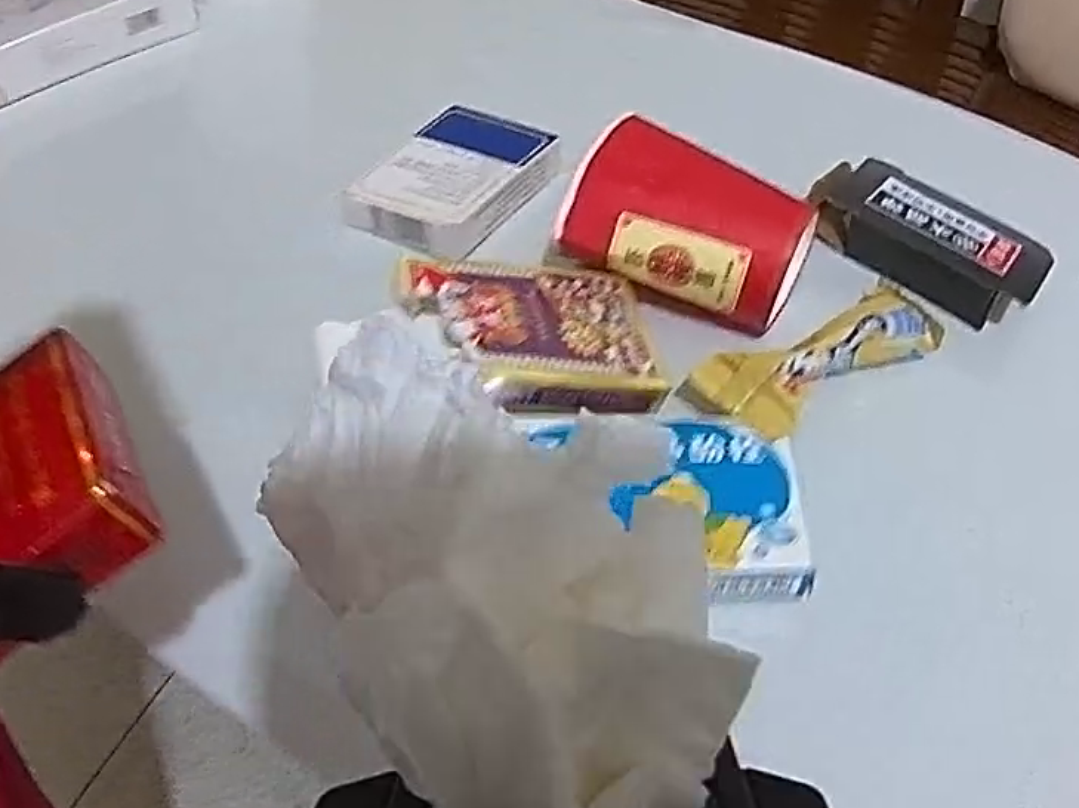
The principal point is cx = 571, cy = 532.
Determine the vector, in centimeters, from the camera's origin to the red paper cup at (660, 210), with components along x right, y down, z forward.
(3.1, -10.1, 31.8)
